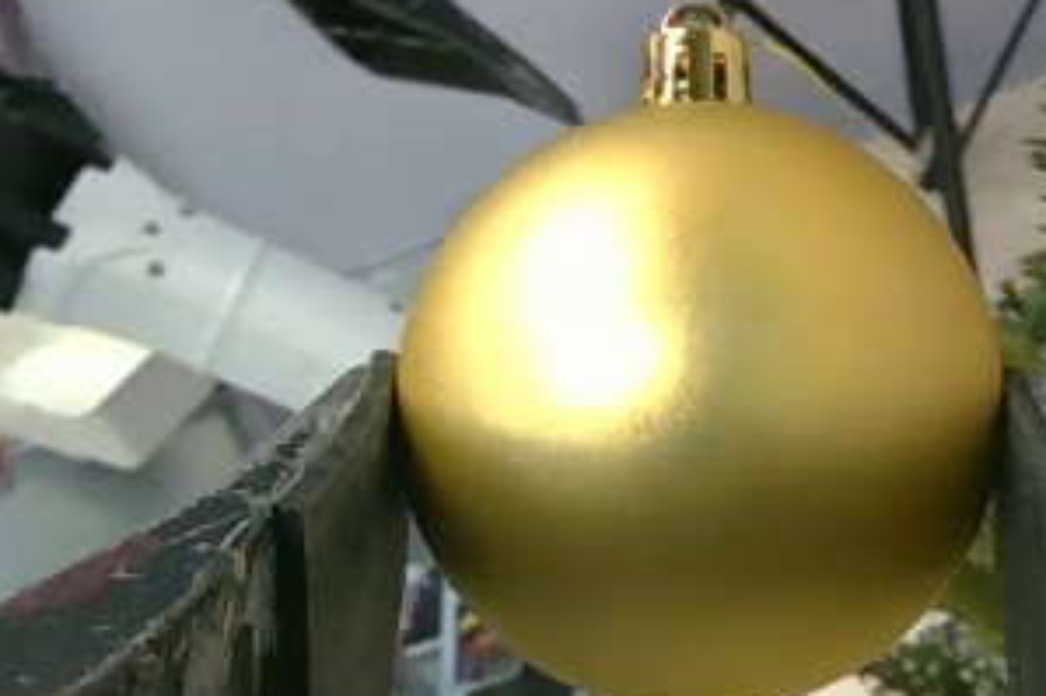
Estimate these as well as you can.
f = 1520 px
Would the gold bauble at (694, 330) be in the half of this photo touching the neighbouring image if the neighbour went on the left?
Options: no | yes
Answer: no
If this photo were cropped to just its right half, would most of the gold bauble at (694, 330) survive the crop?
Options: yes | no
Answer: yes
